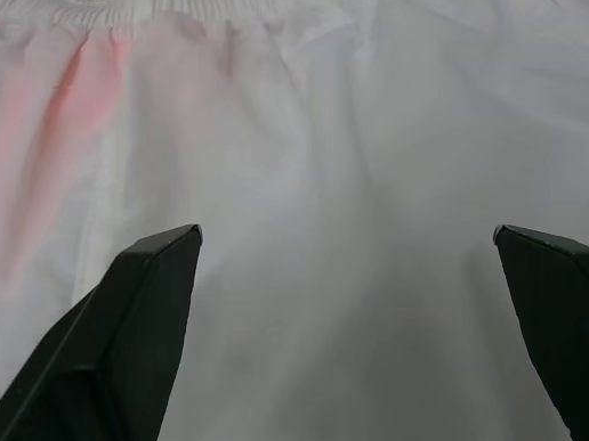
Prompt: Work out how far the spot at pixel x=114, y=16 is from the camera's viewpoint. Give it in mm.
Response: About 196 millimetres.

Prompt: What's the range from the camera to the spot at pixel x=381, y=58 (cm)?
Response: About 17 centimetres.

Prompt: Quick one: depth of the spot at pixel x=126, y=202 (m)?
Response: About 0.14 metres.

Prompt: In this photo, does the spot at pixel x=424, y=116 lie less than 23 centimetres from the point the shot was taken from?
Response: Yes.

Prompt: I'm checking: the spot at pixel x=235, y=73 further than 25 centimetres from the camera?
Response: No.

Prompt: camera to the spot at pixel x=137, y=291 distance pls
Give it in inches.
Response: About 3 inches.

